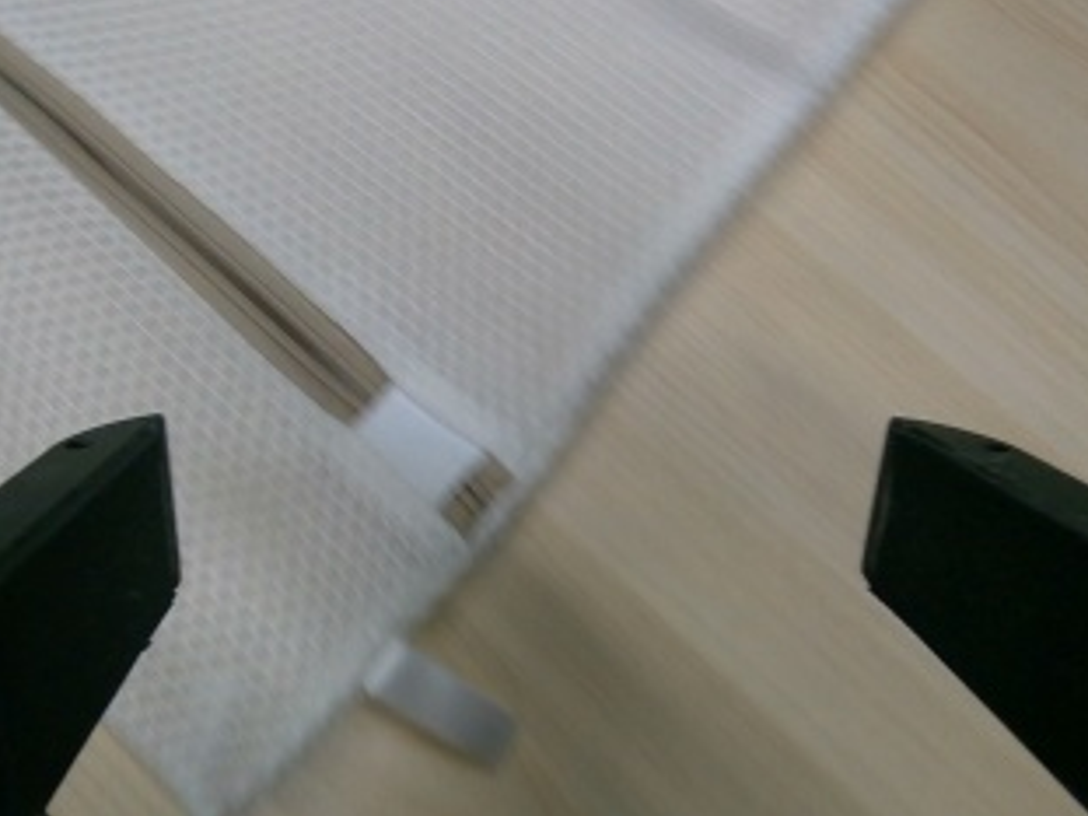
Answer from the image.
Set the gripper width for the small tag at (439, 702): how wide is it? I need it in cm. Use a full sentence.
For the small tag at (439, 702), the width is 1.3 centimeters.
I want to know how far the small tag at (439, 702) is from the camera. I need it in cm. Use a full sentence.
The range from the camera to the small tag at (439, 702) is 14.8 centimeters.
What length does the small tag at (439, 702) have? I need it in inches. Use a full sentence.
The estimated length of the small tag at (439, 702) is 1.2 inches.
